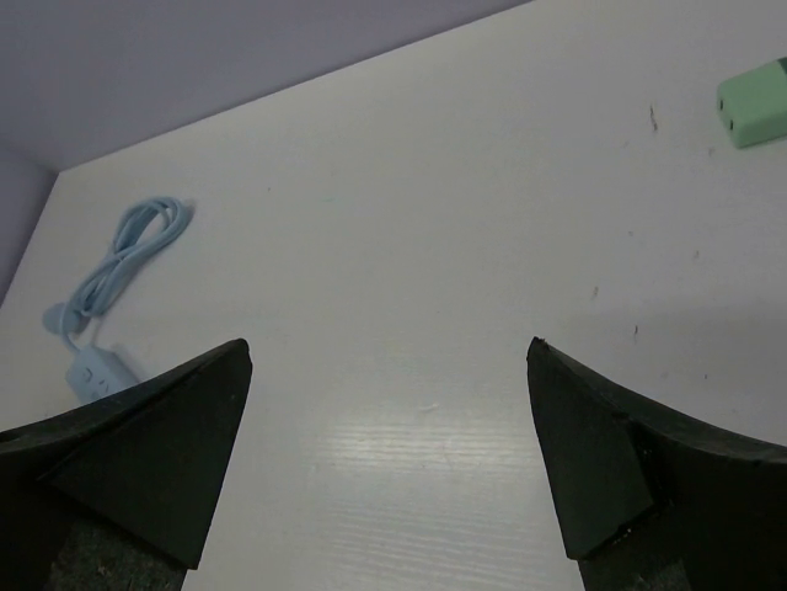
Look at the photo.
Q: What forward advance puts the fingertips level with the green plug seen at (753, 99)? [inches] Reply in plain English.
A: Ignoring sideways offset, the green plug seen at (753, 99) is ahead of the fingertips along the gripper's axis by 7.7 in.
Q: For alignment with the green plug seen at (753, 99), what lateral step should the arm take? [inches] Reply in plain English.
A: Taken left-right from the claw, the green plug seen at (753, 99) is located 8.5 in right.
